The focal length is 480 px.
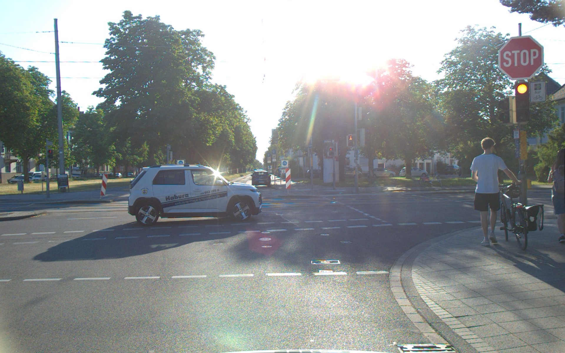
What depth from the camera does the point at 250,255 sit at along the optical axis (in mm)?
8614

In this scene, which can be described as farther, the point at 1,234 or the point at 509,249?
the point at 1,234

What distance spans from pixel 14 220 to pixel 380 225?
11184mm

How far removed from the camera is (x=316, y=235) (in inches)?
426

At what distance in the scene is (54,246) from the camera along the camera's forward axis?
9.98m

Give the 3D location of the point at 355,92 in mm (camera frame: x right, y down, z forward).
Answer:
(4882, -5586, 34236)

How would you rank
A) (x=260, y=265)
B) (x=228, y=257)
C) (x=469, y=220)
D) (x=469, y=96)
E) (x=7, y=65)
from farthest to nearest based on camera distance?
(x=7, y=65)
(x=469, y=96)
(x=469, y=220)
(x=228, y=257)
(x=260, y=265)

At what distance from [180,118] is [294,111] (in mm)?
14562

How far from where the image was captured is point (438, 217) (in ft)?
45.0

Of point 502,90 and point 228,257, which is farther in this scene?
point 502,90

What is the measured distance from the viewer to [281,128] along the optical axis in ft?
182

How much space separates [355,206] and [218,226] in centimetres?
629

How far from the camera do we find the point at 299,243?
989 centimetres

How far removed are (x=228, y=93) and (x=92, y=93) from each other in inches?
635

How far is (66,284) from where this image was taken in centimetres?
648

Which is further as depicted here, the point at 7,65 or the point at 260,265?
the point at 7,65

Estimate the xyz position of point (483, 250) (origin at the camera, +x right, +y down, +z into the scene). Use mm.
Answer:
(3416, 1275, 8254)

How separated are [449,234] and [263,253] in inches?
183

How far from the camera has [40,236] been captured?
37.9 ft

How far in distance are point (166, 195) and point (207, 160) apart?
55989mm

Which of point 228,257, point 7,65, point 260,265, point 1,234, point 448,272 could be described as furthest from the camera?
point 7,65

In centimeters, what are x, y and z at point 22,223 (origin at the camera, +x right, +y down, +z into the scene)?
(-789, 142, 1415)

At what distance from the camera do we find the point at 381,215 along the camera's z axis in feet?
48.1
